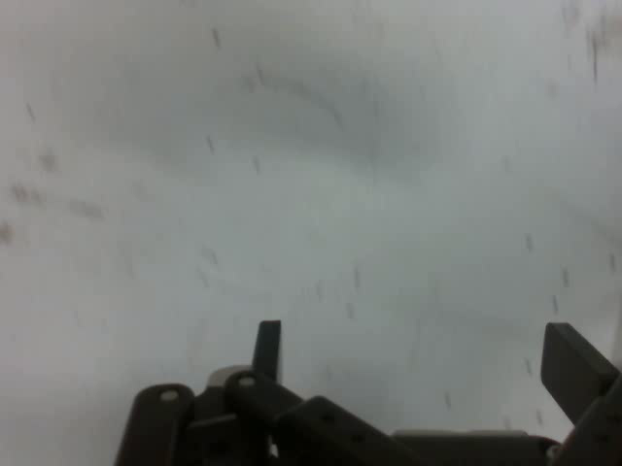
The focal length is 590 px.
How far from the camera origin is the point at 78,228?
293 millimetres

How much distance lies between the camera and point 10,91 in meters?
0.28

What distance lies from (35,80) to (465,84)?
0.20m

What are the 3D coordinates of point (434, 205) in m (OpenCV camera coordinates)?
(0.061, -0.013, 0.290)

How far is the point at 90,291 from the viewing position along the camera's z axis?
0.30m

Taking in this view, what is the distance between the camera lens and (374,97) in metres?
0.28

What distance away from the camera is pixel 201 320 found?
0.30 metres

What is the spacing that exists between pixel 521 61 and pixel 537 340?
0.14 metres

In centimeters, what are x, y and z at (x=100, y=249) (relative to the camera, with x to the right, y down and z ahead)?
(-10.5, 0.9, 29.4)

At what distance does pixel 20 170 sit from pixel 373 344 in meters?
0.19

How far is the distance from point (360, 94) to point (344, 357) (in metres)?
0.13

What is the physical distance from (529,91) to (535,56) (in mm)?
16

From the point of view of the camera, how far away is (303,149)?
0.936 ft

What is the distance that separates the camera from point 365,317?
299mm

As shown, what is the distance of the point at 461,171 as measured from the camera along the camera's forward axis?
0.29 meters

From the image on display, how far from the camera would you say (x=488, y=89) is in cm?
28.0

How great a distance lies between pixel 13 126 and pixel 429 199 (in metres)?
0.20

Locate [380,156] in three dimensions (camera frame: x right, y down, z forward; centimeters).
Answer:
(3.3, -3.7, 28.6)
